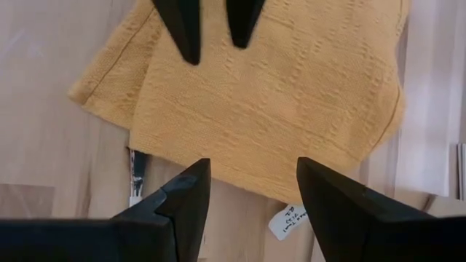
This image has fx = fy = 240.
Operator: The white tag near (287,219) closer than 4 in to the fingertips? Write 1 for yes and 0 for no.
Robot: 0
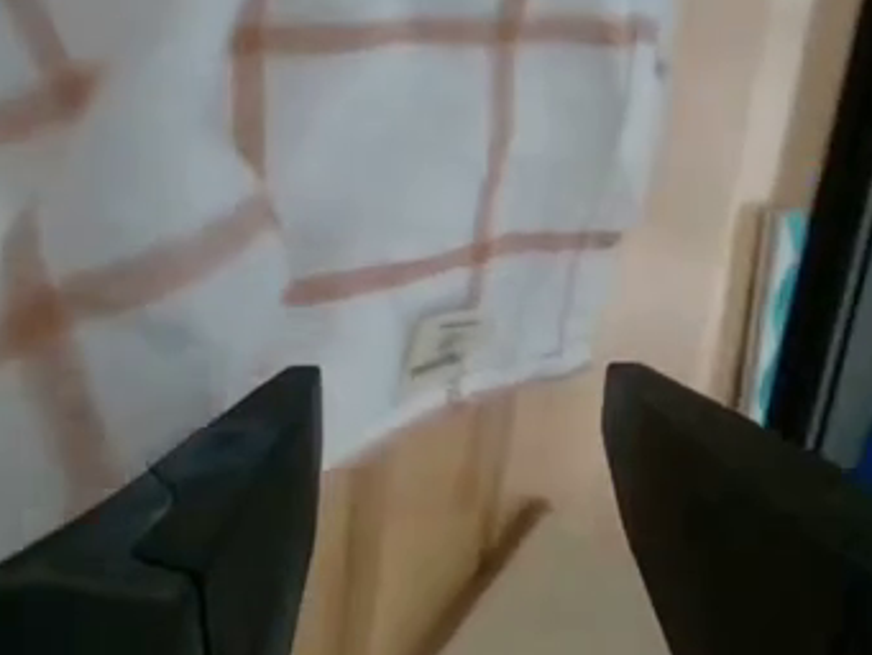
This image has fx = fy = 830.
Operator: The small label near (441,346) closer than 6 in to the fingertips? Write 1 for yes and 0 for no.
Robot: 1
